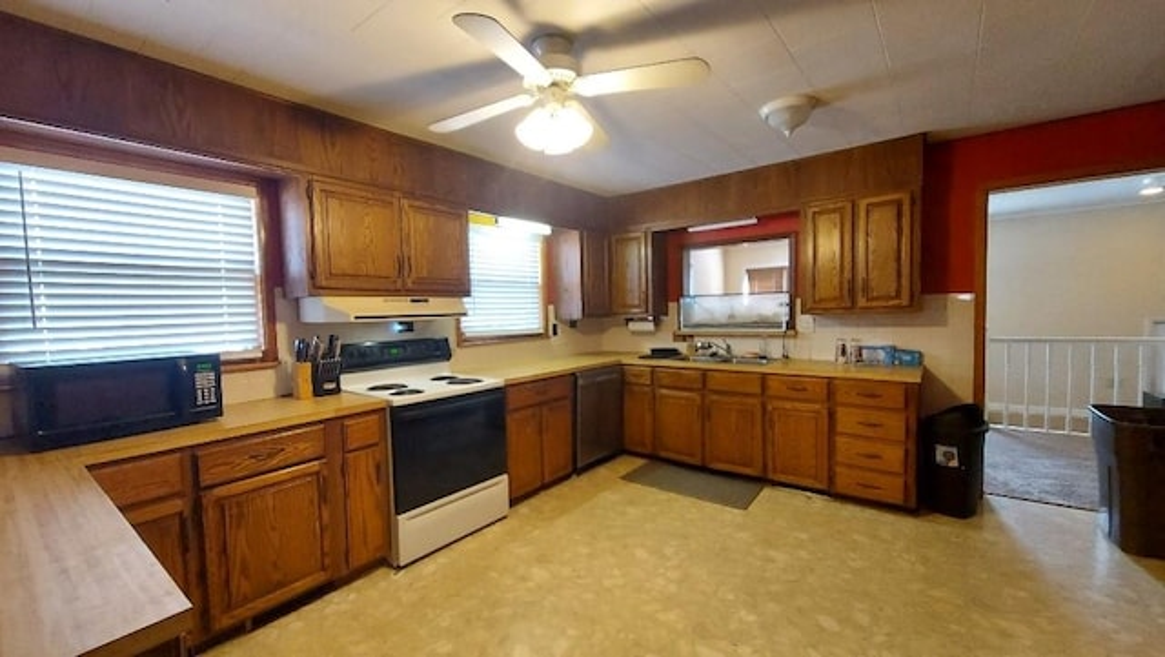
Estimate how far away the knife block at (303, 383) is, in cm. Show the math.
Opposite edges: (302, 361), (303, 400)
Real size ≈ 20.8 cm
Size in the image = sqrt((303 - 302)^2 + (400 - 361)^2) = 39 px
Focal length ≈ 480 px
Depth = focal length * real size / size in the image = 480 * 20.8 / 39 = 256.0 cm
